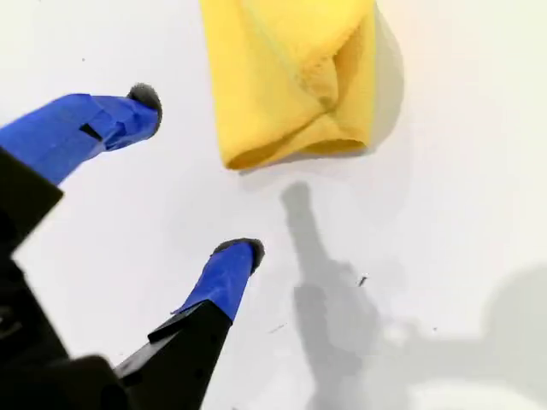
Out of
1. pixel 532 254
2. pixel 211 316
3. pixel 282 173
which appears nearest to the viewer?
pixel 211 316

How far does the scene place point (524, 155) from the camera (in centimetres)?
15.7

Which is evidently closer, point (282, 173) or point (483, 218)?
point (483, 218)

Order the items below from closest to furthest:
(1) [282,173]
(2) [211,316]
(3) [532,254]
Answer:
(2) [211,316]
(3) [532,254]
(1) [282,173]

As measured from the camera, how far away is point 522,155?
0.157 m

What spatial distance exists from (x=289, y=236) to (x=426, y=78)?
112 mm

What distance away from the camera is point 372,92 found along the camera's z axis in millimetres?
186

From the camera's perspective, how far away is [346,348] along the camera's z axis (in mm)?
207

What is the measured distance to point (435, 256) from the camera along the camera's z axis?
17.8 cm

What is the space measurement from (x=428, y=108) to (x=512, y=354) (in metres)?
0.112

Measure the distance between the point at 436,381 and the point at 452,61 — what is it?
146 mm

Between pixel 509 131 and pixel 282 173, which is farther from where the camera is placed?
pixel 282 173

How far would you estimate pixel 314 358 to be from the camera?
219 mm

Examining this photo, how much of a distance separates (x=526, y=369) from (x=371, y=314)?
68 mm

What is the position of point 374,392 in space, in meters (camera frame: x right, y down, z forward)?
(0.050, 0.096, 0.198)

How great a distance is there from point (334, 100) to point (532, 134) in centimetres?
8.3

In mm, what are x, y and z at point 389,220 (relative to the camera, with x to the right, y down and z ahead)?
(56, 8, 192)

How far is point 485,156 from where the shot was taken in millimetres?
166

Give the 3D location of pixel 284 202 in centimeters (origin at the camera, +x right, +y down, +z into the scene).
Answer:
(0.5, -0.2, 23.5)

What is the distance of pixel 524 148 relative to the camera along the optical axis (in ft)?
0.514

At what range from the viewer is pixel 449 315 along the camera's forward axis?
0.175 m

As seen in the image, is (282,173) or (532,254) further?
(282,173)

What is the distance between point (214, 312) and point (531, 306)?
0.131 metres
